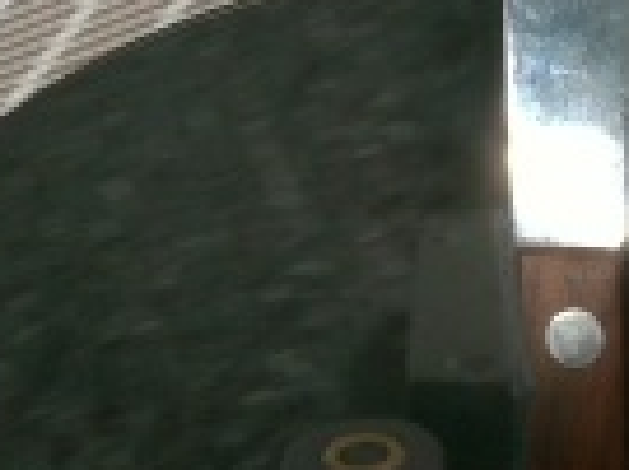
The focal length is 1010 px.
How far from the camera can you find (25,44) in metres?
0.172

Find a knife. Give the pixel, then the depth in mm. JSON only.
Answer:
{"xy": [566, 100], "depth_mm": 94}

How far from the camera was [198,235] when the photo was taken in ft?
0.454

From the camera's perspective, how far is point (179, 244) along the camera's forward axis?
0.455 feet

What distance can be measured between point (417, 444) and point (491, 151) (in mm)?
70

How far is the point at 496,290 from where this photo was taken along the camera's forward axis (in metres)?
0.086

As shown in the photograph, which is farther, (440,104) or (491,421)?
(440,104)

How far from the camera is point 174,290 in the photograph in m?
0.138

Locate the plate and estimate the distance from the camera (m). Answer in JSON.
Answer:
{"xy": [198, 379], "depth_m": 0.137}

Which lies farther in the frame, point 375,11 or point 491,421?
point 375,11

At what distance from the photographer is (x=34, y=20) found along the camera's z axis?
173 millimetres

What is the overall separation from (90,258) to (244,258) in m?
0.020

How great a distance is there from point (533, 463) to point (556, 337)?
1.2 centimetres

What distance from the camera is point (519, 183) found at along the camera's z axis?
0.308 ft

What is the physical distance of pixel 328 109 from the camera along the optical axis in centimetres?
13.7

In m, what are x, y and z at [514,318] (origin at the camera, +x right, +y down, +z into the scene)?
(0.017, 0.007, 0.082)

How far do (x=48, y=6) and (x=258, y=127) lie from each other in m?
0.054

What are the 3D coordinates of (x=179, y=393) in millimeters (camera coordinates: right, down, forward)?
(-17, 21, 137)
